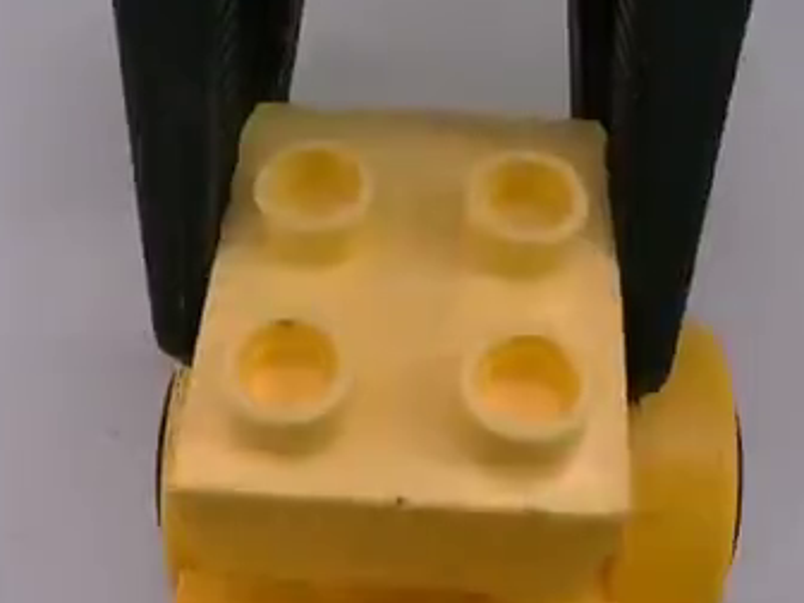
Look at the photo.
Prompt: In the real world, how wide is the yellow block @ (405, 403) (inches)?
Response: ~1.3 inches

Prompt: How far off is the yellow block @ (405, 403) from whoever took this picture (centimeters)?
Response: ~7.1 centimeters

